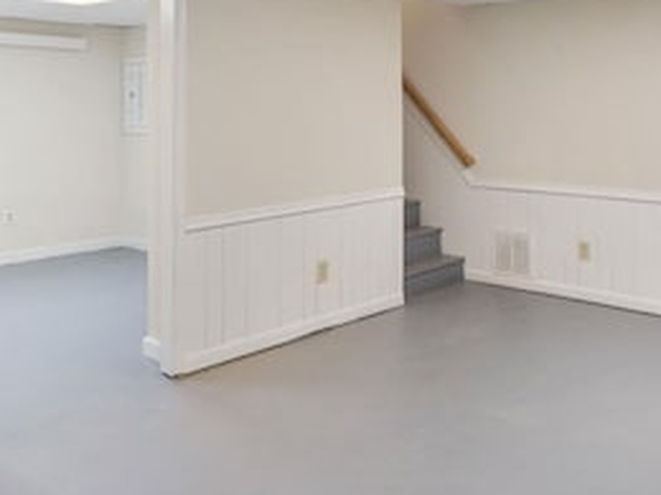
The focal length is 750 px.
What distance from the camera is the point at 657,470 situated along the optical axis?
2632 millimetres

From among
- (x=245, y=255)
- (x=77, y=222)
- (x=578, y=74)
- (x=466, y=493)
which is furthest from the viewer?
(x=77, y=222)

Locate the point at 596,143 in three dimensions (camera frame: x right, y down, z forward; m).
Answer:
(1.80, -0.70, 4.79)

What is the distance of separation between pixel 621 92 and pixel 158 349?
126 inches

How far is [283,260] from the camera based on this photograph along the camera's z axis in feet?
14.0

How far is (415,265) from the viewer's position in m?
5.45

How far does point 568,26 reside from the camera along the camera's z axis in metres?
4.82

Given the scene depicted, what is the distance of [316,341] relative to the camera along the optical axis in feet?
14.2

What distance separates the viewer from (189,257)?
3.83 metres

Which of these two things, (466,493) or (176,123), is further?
(176,123)

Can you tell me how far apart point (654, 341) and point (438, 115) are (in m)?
2.52

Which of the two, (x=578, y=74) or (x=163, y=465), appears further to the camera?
(x=578, y=74)

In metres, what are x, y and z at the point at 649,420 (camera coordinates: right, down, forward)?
(1.35, 0.72, 3.06)

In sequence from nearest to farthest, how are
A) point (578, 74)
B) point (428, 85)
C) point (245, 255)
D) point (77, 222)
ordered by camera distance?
point (245, 255) < point (578, 74) < point (428, 85) < point (77, 222)

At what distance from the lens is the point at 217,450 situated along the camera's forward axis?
3.02 meters

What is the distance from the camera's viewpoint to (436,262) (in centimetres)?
554

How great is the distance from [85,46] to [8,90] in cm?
76

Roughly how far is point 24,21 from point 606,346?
5.42m

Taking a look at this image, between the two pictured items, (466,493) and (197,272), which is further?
(197,272)

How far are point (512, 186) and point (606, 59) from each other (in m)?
1.15

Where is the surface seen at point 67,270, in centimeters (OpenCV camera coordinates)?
(-207, 15, 638)

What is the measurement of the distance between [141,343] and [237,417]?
1.26m

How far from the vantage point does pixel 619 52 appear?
457cm
